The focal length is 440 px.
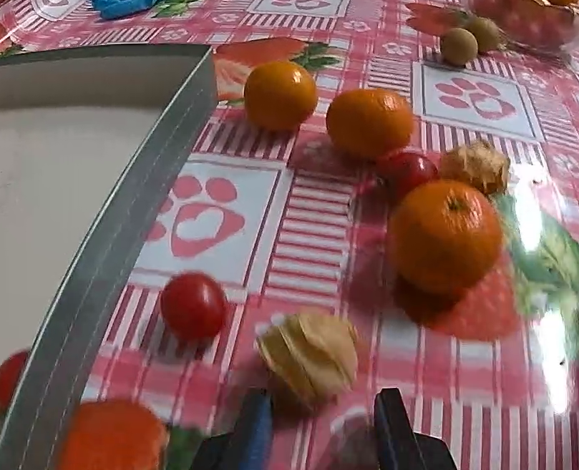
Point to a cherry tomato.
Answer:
[9,375]

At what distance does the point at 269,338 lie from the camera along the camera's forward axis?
0.119 m

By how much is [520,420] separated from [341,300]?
0.073m

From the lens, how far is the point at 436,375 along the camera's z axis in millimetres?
130

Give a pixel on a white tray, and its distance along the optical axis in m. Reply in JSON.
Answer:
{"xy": [119, 243], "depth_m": 0.139}

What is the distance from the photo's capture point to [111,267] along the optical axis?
136 mm

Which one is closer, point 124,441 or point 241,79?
point 124,441

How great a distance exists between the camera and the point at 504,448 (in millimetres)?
112

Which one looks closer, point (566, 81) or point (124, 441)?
point (124, 441)

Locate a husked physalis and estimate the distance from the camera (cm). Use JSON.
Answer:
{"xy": [308, 354], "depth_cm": 11.5}

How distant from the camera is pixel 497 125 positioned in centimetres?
21.8

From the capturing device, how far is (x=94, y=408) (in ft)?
0.407

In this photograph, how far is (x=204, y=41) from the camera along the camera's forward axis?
0.281 metres

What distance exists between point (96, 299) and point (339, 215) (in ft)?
0.316

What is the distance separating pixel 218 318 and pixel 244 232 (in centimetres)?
4.5

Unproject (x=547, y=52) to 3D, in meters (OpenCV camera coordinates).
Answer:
(0.194, -0.149, 0.280)

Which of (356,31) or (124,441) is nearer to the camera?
(124,441)

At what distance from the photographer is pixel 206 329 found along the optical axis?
0.431 feet

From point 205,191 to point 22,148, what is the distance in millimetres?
116

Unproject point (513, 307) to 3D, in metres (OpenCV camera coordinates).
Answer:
(0.081, 0.025, 0.145)
